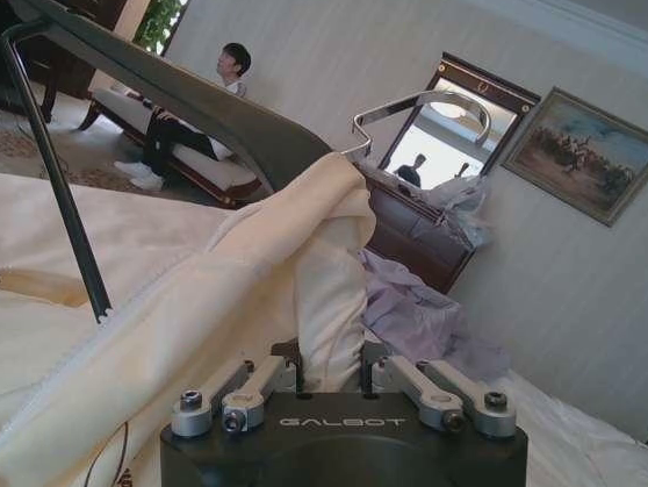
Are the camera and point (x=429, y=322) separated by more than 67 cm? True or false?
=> True.
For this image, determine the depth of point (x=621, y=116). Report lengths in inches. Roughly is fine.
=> 116 in.
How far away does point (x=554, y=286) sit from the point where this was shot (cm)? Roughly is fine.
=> 308 cm.
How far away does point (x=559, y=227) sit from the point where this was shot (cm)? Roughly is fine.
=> 307 cm.
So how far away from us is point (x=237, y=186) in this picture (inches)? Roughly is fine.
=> 121 in.
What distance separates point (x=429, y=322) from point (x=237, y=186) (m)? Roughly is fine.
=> 2.29 m.
